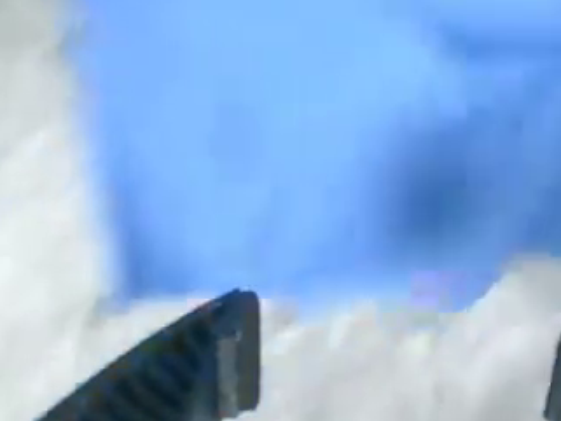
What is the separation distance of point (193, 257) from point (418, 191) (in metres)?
0.057

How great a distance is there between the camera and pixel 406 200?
0.188 meters

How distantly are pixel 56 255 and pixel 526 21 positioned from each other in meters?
0.122

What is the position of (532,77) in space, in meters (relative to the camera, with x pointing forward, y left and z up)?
(0.177, -0.058, 0.030)

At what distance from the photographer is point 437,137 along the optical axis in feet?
0.597

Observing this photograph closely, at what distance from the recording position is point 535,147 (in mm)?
184

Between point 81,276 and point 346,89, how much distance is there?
7.8cm

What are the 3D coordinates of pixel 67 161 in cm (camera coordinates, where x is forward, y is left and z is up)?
(18.3, 4.9, 1.1)

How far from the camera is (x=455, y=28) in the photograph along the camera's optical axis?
6.81 inches

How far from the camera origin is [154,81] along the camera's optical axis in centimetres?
17.6

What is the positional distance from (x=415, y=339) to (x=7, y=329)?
0.334 ft

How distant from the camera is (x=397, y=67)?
176 millimetres

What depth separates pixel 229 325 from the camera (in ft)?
0.389

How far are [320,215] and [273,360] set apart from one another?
0.042 metres

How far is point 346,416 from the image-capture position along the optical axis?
21.1 cm

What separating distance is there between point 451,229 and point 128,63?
3.37 inches

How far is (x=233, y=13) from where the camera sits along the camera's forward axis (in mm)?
171

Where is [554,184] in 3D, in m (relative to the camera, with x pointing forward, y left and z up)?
(0.187, -0.066, 0.006)

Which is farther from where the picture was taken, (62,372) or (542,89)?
(62,372)

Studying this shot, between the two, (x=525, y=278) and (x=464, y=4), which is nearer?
(x=464, y=4)

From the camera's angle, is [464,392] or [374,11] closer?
[374,11]
